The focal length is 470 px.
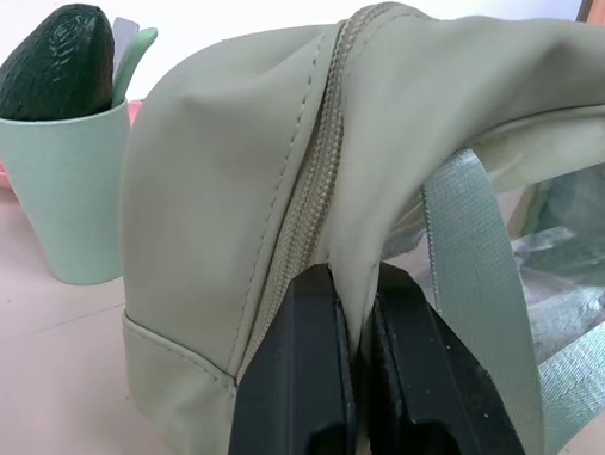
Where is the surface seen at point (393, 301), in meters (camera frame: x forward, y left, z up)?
(0.075, -0.015, -0.012)

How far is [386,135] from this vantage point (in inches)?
3.48

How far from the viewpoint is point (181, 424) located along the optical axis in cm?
13.6

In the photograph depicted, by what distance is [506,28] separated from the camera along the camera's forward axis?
0.10 meters

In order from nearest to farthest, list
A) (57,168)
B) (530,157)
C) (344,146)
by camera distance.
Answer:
(344,146) → (530,157) → (57,168)

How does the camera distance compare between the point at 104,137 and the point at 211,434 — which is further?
the point at 104,137

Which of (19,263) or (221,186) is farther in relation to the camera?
(19,263)

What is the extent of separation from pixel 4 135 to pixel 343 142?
0.698 ft

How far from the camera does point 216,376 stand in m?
0.12

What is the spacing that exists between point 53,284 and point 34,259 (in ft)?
0.11

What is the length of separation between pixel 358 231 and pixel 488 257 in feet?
0.10

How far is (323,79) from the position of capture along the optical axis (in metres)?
0.10

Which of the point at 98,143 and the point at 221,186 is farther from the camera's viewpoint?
the point at 98,143

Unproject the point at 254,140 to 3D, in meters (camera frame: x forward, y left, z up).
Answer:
(0.104, 0.010, 0.019)

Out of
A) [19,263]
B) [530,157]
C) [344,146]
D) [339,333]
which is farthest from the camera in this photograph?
[19,263]

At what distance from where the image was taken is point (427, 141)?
0.09 m

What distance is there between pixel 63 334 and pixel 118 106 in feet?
0.42

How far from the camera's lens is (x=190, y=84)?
113mm

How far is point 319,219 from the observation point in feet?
0.33

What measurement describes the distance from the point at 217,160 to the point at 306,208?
25mm

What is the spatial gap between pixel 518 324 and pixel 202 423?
8.9cm

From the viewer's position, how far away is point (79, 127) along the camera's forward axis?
240 millimetres

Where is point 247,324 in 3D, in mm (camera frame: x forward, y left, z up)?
(115, 13, -24)
